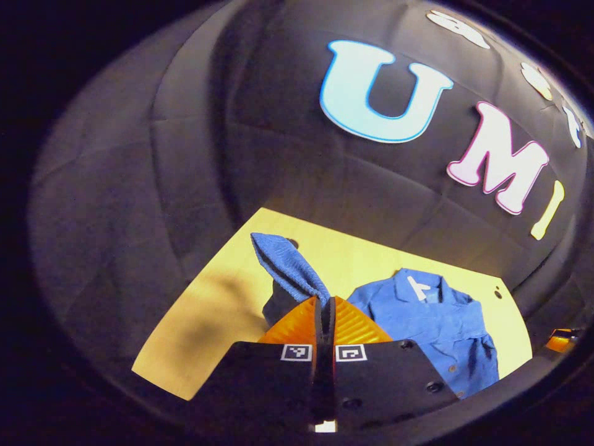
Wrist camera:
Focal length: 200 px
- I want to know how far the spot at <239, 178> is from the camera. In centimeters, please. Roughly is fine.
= 60
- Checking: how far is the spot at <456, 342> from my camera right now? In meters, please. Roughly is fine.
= 0.27
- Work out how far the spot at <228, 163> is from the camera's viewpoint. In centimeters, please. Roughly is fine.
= 57
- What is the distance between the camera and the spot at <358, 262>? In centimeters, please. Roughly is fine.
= 52
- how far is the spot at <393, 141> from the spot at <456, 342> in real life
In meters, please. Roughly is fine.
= 0.59
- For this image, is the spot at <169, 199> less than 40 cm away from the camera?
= No
